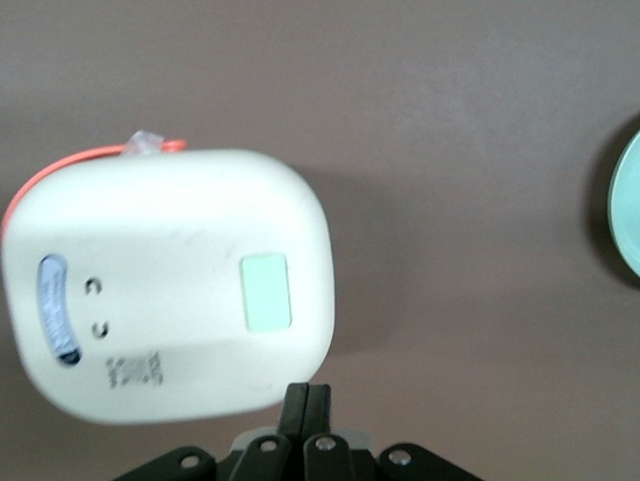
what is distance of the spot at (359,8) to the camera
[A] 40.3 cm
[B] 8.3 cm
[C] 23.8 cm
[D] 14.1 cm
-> [A] 40.3 cm
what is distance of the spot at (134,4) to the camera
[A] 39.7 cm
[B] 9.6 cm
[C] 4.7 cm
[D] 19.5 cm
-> [A] 39.7 cm
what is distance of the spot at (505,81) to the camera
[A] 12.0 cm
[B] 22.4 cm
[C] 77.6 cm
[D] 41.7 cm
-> [D] 41.7 cm
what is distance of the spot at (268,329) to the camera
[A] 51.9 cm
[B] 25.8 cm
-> [B] 25.8 cm
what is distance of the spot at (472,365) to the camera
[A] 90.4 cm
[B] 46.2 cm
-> [B] 46.2 cm
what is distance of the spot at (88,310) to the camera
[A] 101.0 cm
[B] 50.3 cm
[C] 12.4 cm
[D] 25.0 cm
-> [D] 25.0 cm
